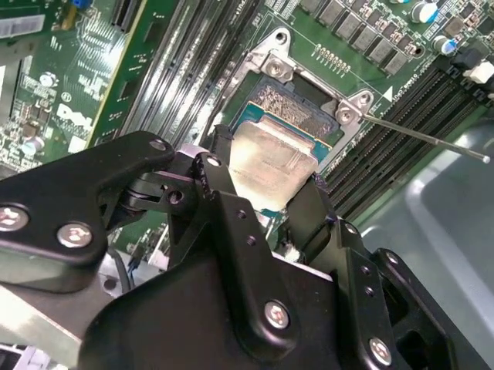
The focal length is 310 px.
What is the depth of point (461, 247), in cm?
15.2
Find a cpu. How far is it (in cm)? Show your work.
Pixel: (272, 163)
Edge pixels: (232, 139), (302, 184)
Apparent size = sqrt((302 - 232)**2 + (184 - 139)**2) = 83 px
True size ~ 4.1 cm
Depth = focal length * true size / apparent size = 310 * 4.1 / 83 = 15.3 cm
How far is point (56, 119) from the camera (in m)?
0.175
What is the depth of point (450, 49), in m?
0.143
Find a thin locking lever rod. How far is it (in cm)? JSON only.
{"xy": [424, 138], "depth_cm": 12.7}
